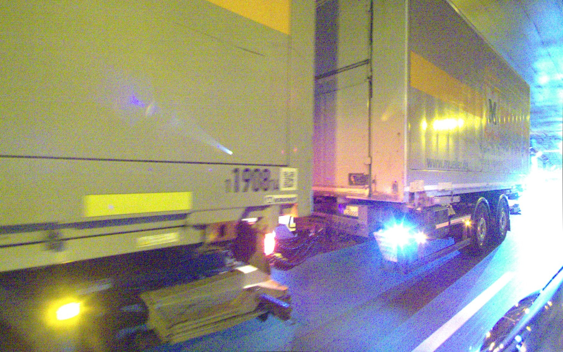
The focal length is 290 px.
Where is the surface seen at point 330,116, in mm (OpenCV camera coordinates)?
(740, -770, 4107)

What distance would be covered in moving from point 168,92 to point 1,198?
0.75 m

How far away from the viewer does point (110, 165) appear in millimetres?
1368

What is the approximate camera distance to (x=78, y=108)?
4.25 feet

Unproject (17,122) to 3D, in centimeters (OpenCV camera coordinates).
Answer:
(-102, -19, 114)

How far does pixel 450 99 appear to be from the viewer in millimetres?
4216

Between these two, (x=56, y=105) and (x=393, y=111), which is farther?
(x=393, y=111)

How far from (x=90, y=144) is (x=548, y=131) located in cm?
2996

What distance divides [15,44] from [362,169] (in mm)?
3351

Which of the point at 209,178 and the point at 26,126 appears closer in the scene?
the point at 26,126

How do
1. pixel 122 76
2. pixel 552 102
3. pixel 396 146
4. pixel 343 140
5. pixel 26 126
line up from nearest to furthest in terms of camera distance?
pixel 26 126, pixel 122 76, pixel 396 146, pixel 343 140, pixel 552 102

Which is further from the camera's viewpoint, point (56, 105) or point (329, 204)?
point (329, 204)

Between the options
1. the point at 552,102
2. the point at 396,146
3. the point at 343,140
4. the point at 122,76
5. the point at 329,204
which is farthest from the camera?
the point at 552,102

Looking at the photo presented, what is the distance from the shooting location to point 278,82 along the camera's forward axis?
2065 millimetres

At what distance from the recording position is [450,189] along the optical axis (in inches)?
160

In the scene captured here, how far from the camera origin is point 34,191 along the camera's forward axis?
1190mm

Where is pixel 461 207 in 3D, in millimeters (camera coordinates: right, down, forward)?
(3359, 615, 5325)

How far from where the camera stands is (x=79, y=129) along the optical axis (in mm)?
1200

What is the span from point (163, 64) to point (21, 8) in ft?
1.88

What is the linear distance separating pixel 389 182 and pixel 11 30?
3344 mm

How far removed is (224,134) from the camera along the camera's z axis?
1783mm

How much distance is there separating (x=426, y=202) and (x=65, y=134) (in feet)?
12.6

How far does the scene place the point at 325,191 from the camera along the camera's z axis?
13.6 ft
